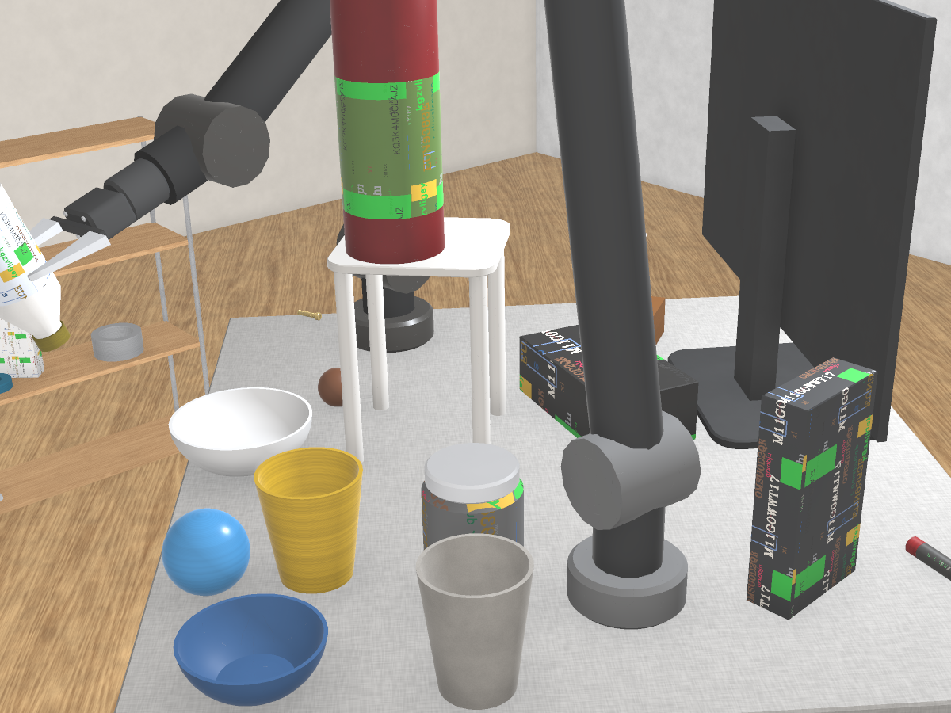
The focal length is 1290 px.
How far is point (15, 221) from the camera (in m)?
1.09
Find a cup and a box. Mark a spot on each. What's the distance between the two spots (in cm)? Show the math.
Cup: at (475, 623), depth ≈ 83.0 cm
Box: at (809, 485), depth ≈ 91.7 cm
Offset in the image plane ≈ 25.0 cm
Depth offset = 91.7 − 83.0 = 8.7 cm
Straight-line distance = √(offset in the image plane² + depth offset²) = √(25.0² + 8.7²) = 26.5 cm
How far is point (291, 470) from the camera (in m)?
1.02
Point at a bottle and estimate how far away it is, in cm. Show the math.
Position in the image: (23, 293)
Edge pixels: (9, 199), (40, 349)
Size in pixels = √((40 − 9)² + (349 − 199)²) = 153 px
Real size ≈ 13.9 cm
Distance from the camera = focal length × real size / size in pixels = 1290 × 13.9 / 153 = 117.2 cm
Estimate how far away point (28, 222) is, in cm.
408.5
